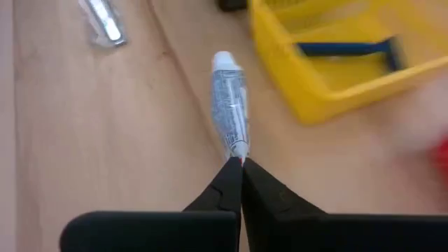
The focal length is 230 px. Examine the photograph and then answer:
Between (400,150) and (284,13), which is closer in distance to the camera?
(400,150)

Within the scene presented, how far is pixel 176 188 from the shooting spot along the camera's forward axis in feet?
0.512

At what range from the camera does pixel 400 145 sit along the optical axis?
172mm

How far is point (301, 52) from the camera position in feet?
0.660

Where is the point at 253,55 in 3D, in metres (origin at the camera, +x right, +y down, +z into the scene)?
(0.028, -0.068, 0.212)

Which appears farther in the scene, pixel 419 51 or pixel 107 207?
pixel 419 51

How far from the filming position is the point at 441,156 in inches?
5.92

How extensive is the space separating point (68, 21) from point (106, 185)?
0.185m

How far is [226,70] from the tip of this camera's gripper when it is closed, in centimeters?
6.3

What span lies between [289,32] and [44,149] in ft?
0.745

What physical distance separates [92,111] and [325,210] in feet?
0.624

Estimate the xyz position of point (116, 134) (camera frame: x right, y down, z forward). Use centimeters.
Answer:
(-8.2, 0.4, 17.4)

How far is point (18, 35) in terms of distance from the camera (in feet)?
0.726

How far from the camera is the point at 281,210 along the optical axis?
6.0cm

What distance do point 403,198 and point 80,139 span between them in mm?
237

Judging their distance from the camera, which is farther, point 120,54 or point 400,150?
point 120,54

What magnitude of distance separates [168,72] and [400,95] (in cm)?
20.3

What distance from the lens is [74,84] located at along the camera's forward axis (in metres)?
0.195

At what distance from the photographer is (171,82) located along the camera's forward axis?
0.646 feet

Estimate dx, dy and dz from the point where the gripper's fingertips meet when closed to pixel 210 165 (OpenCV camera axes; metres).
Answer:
(-0.020, 0.008, 0.055)

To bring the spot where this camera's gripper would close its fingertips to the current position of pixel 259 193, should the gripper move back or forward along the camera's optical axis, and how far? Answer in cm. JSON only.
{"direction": "back", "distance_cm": 3.9}

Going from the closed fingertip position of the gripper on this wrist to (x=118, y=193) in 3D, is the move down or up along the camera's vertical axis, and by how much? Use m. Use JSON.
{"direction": "down", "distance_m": 0.026}

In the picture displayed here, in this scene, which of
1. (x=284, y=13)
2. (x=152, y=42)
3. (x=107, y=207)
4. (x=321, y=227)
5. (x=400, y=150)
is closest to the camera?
(x=321, y=227)

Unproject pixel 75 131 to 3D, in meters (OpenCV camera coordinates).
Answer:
(-0.114, 0.002, 0.175)

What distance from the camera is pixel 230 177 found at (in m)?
0.082

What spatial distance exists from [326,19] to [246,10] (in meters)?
0.081

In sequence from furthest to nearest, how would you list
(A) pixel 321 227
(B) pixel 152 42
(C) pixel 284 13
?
(B) pixel 152 42
(C) pixel 284 13
(A) pixel 321 227
